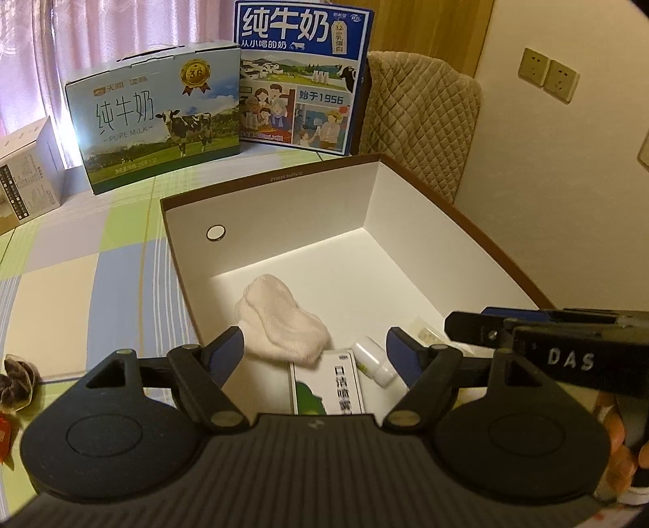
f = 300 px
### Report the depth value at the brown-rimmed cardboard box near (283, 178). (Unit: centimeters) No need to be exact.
Somewhere near 28 cm.

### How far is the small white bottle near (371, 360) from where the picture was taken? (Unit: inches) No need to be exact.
About 10 in.

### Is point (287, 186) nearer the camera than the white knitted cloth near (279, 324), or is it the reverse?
The closer one is the white knitted cloth near (279, 324).

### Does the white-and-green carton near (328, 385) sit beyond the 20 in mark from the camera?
No

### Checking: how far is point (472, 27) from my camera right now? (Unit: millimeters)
Maybe 544 mm.

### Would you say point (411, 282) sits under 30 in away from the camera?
Yes

